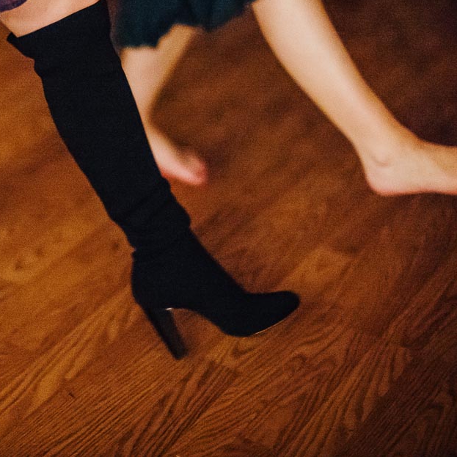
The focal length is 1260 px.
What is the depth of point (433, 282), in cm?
212.3
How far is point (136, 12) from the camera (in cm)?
228.6
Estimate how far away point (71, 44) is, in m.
1.80
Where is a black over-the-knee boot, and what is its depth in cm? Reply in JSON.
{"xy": [135, 180], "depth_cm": 187.5}
